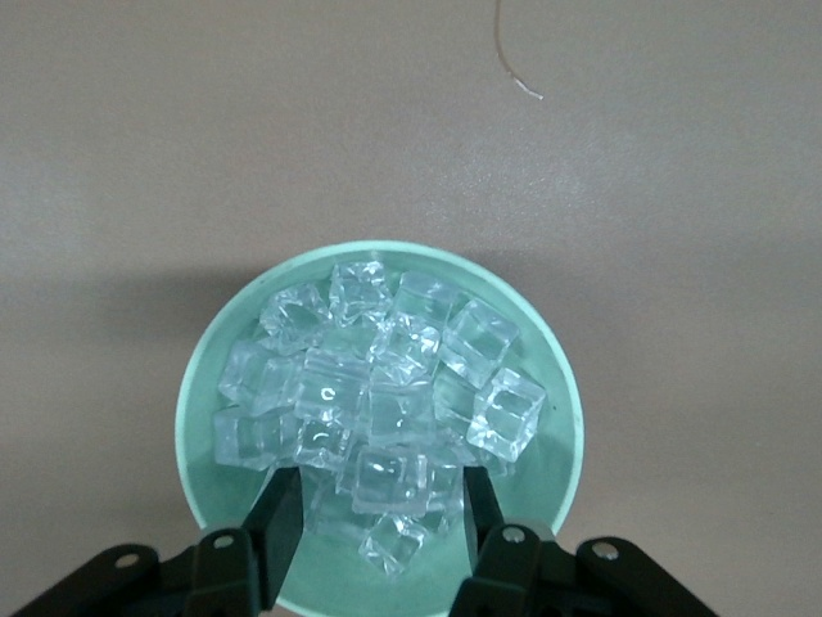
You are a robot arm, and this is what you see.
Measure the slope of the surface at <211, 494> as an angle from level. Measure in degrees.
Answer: 71
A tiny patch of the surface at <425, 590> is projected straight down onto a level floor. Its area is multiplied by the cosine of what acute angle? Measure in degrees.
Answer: 54
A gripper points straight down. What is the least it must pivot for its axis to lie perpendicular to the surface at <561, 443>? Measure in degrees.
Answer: 59
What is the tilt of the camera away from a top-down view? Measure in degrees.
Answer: 8
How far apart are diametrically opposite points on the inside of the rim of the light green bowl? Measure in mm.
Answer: 125
